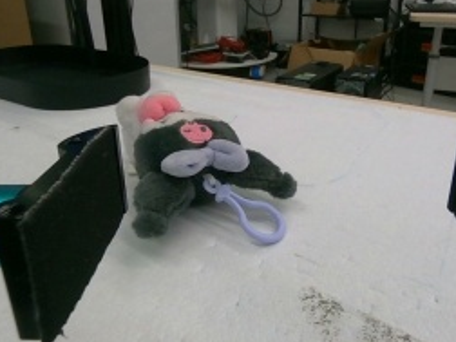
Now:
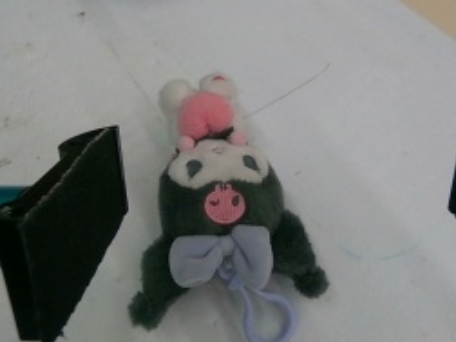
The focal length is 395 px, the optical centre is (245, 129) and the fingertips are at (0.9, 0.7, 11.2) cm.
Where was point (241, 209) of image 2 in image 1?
[209, 133]
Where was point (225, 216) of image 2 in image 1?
[199, 137]
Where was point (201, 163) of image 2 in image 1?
[168, 118]
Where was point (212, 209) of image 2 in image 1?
[187, 134]
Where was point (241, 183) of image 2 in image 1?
[203, 120]
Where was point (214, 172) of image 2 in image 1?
[180, 117]
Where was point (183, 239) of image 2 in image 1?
[171, 155]
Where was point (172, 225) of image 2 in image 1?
[159, 153]
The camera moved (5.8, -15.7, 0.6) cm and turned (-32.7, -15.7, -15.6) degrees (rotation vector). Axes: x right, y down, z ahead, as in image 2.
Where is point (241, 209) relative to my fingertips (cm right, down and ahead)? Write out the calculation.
Match in image 1: (209, 133)
Lens distortion: small
Without the rotation = (209, 133) rotated by (32.7, 15.7, 15.6) degrees = (360, -115)
Disparity in y = -115 - 209 = -324 px
Pixels from centre = -115 - 129 = -244 px
Depth = (focal length * move down - pixels from centre * move ahead) / disparity = (395 * (-15.7) - (-244) * 0.6) / (-324) = (-6201.5 - (-146.4)) / (-324) = -6055.1 / (-324) = 18.7 cm
Right of the camera = (x - centre x) * depth / focal length = (241 - 245) * 18.7 / 395 = -0.2 cm
Down from the camera = (y - centre y) * depth / focal length = (209 - 129) * 18.7 / 395 = 3.8 cm
Offset = (right, down, depth) - fingertips = (-0.2, 3.8, 18.7) - (0.9, 0.7, 11.2) = (-1.1, 3.1, 7.5) cm
Would closing now pinch that exact spot? no
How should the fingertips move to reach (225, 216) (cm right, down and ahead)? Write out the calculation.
Match in image 1: (199, 137)
Lens distortion: small
Without the rotation = (199, 137) rotated by (32.7, 15.7, 15.6) degrees = (347, -112)
Disparity in y = -112 - 216 = -328 px
Pixels from centre = -112 - 129 = -241 px
Depth = (focal length * move down - pixels from centre * move ahead) / disparity = (395 * (-15.7) - (-241) * 0.6) / (-328) = (-6201.5 - (-144.6)) / (-328) = -6056.9 / (-328) = 18.5 cm
Right of the camera = (x - centre x) * depth / focal length = (225 - 245) * 18.5 / 395 = -0.9 cm
Down from the camera = (y - centre y) * depth / focal length = (216 - 129) * 18.5 / 395 = 4.1 cm
Offset = (right, down, depth) - fingertips = (-0.9, 4.1, 18.5) - (0.9, 0.7, 11.2) = (-1.8, 3.4, 7.3) cm
Would closing now pinch that exact spot? no
